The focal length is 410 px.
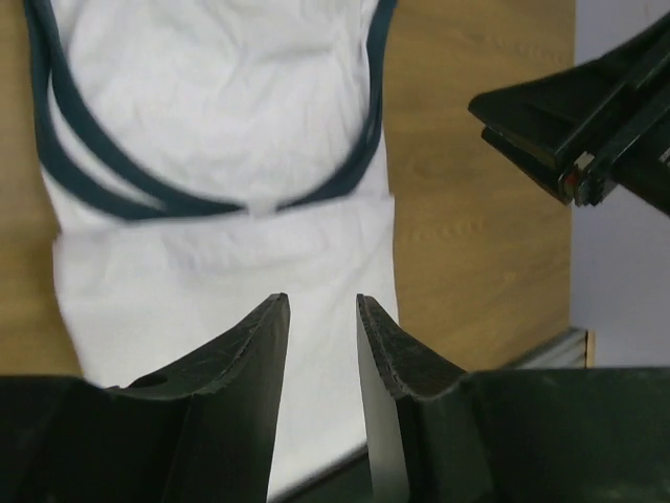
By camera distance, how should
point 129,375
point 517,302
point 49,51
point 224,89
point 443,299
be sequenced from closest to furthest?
1. point 49,51
2. point 129,375
3. point 224,89
4. point 443,299
5. point 517,302

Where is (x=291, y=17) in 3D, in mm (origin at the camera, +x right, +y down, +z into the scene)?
(-35, -181, 306)

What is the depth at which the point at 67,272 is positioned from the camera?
0.759ft

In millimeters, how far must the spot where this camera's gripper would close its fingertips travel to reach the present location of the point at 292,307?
182

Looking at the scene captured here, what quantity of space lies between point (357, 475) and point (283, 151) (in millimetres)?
299

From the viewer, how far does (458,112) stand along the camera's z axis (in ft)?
1.437

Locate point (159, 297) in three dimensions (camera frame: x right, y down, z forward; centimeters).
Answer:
(-11.5, 2.6, 26.4)

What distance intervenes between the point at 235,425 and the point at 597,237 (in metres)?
0.726

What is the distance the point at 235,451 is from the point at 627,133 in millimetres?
266

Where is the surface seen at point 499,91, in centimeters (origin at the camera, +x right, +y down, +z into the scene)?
(11.2, -11.5, 28.2)

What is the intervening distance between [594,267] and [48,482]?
0.769 metres

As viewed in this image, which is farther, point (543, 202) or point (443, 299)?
point (543, 202)

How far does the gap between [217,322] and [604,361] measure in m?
0.676

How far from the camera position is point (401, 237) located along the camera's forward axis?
0.400m

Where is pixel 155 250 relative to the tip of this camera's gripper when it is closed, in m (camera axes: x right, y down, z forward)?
(-0.110, -0.020, 0.111)

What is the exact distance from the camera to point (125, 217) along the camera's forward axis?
0.802 feet

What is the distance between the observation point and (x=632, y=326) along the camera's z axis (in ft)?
2.095

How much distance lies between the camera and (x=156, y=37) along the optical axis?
250 mm

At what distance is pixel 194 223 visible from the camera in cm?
27.3

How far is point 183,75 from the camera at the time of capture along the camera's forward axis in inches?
10.32

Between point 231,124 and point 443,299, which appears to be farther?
point 443,299

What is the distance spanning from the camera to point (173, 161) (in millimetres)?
262

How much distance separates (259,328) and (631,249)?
2.275ft

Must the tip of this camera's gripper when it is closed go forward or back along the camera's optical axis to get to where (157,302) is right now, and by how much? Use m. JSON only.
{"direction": "forward", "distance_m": 0.114}

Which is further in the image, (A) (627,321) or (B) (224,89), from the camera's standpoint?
(A) (627,321)

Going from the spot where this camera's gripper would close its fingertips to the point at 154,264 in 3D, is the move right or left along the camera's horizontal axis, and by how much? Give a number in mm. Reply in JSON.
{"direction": "left", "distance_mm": 111}

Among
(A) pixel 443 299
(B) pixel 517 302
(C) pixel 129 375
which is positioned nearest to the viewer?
(C) pixel 129 375
